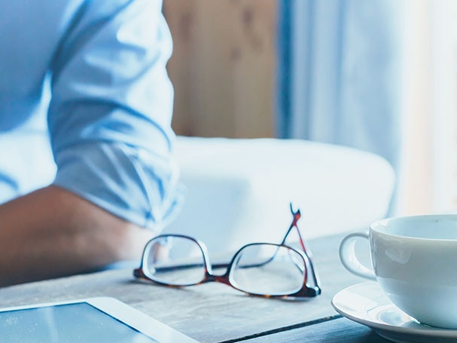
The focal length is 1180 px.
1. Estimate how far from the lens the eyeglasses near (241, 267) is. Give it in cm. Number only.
76.1
